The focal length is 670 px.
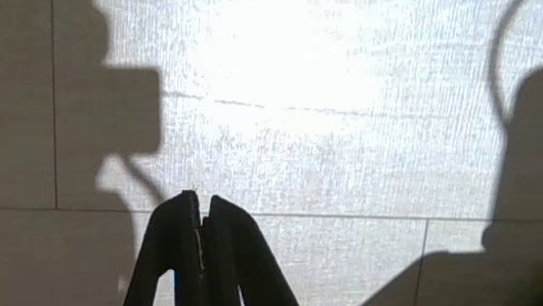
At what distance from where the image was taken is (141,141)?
0.475 metres

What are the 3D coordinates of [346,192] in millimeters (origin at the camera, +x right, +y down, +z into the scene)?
(52, 30, 505)

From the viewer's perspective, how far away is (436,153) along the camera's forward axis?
1.675 ft

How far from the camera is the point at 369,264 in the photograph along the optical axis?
518 mm

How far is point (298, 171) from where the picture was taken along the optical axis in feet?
1.630

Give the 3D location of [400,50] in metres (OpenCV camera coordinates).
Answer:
(0.083, -0.067, 0.493)

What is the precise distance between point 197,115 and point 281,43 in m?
0.074

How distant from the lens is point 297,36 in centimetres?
48.0

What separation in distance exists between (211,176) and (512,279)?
0.242m

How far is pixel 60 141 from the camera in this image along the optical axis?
0.465 meters

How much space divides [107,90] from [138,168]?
5.9 centimetres

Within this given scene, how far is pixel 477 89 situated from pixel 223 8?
185 mm

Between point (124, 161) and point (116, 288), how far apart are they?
9.8 centimetres

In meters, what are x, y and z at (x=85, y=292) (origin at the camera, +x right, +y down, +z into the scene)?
(-0.141, 0.104, 0.486)

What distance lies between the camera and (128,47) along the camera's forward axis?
1.516 ft

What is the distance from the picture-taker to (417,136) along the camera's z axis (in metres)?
0.506

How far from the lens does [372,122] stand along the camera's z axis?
0.499 m

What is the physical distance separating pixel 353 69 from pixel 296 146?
6.4cm
